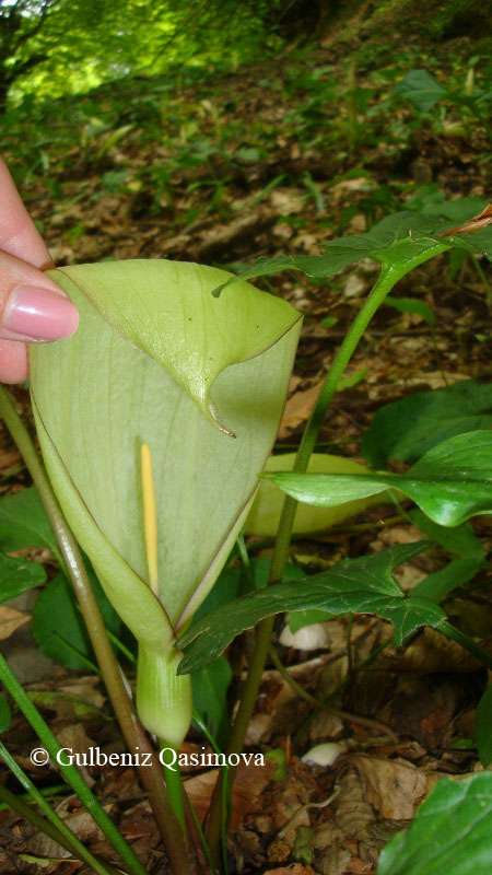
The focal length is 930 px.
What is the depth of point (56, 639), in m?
0.315
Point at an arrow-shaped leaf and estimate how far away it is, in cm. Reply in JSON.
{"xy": [323, 596], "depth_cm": 20.1}
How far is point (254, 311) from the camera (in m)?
0.219
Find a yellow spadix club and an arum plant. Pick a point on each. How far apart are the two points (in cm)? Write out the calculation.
Yellow spadix club: pixel (150, 517), depth: about 24.1 cm
Arum plant: pixel (162, 444), depth: about 25.3 cm
Offset in the image plane: about 1.9 cm
Depth offset = 25.3 - 24.1 = 1.2 cm
Total distance = sqrt(offset in the image plane^2 + depth offset^2) = sqrt(1.9^2 + 1.2^2) = 2.2 cm
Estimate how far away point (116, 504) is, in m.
0.254
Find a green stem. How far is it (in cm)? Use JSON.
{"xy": [290, 514], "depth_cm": 23.8}
